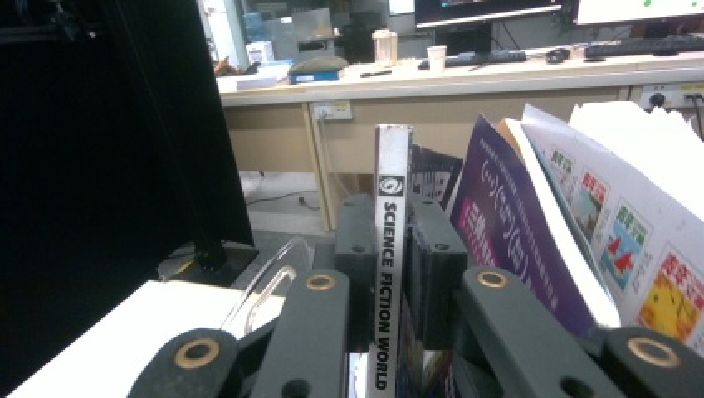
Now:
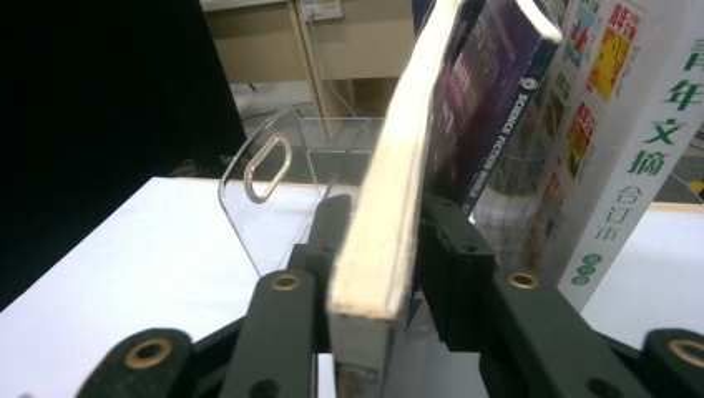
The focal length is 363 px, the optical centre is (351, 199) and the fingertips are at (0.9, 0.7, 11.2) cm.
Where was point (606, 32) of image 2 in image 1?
[659, 275]
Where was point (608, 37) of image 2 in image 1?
[663, 282]
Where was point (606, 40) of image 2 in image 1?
[661, 285]
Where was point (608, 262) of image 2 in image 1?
out of view
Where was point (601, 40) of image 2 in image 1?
[653, 280]
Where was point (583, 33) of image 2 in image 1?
[626, 256]
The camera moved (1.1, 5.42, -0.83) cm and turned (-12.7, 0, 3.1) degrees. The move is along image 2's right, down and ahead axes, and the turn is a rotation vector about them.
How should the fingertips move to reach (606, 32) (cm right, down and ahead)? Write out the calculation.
Match in image 1: (659, 275)
Lens distortion: small
Corrected for the turn = (659, 275) rotated by (12.7, 0, -3.1) degrees = (655, 177)
Disparity in y = 177 - 32 = 145 px
Pixels from centre = 177 - 199 = -22 px
Depth = (focal length × move down - pixels from centre × move ahead) / disparity = (363 × 5.42 - (-22) × (-0.83)) / 145 = (1967.46 - 18.26) / 145 = 1949.2 / 145 = 13.4 cm
Right of the camera ≈ 9.5 cm
Down from the camera ≈ -6.3 cm
From the fingertips = (right, down, depth) - fingertips = (9.5, -6.3, 13.4) - (0.9, 0.7, 11.2) = (8.6, -7.0, 2.2) cm
Between the fingers? no
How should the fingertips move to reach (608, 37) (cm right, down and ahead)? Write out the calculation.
Match in image 1: (663, 282)
Lens distortion: small
Corrected for the turn = (663, 282) rotated by (12.7, 0, -3.1) degrees = (658, 184)
Disparity in y = 184 - 37 = 147 px
Pixels from centre = 184 - 199 = -15 px
Depth = (focal length × move down - pixels from centre × move ahead) / disparity = (363 × 5.42 - (-15) × (-0.83)) / 147 = (1967.46 - 12.45) / 147 = 1955.01 / 147 = 13.3 cm
Right of the camera = (x - centre x) × depth / focal length = (608 - 351) × 13.3 / 363 = 9.4 cm
Down from the camera = (y - centre y) × depth / focal length = (37 - 199) × 13.3 / 363 = -5.9 cm
From the fingertips = (right, down, depth) - fingertips = (9.4, -5.9, 13.3) - (0.9, 0.7, 11.2) = (8.5, -6.6, 2.1) cm
Between the fingers? no
